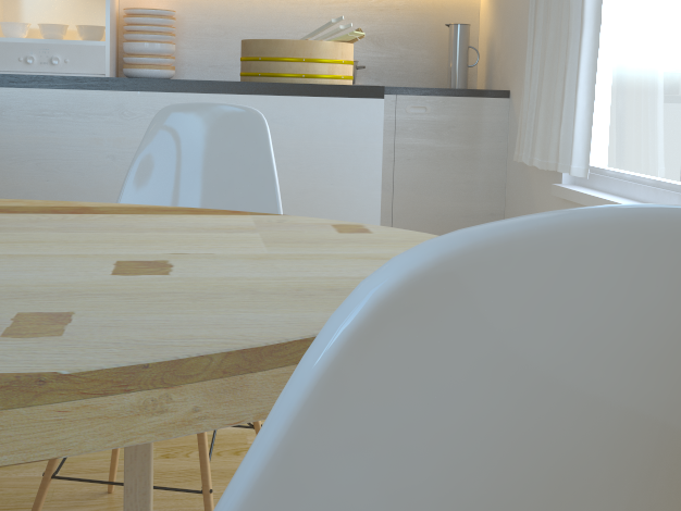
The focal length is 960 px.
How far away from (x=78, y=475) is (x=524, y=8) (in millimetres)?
3249

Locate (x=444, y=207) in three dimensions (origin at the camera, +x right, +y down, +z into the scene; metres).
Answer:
(0.54, -0.25, 4.94)

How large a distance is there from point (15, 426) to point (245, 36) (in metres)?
4.67

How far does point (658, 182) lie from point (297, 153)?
1410 mm

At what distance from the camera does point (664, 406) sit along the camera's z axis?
459mm

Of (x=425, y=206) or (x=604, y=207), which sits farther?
(x=425, y=206)

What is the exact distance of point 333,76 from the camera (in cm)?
306

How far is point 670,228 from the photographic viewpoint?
1.37 ft

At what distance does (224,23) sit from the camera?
204 inches

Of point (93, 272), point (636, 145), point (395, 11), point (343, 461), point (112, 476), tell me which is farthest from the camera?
point (395, 11)

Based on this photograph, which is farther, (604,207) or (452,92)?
(452,92)

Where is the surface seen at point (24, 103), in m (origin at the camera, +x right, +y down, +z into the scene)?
(-0.92, -0.44, 2.82)

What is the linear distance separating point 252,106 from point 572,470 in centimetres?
258

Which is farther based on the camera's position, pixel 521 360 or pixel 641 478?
pixel 641 478

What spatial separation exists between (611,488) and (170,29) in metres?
4.75

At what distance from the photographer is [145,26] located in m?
4.84

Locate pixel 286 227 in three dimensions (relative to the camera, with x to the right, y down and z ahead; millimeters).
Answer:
(-83, -43, 1488)

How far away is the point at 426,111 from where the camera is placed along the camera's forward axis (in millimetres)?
4835

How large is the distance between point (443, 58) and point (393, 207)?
1.05 m

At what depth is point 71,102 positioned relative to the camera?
2.84 m

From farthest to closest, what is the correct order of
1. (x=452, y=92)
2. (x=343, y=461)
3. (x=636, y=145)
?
1. (x=452, y=92)
2. (x=636, y=145)
3. (x=343, y=461)

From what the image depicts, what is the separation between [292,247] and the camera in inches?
51.7

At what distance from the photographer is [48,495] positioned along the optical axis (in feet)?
7.43
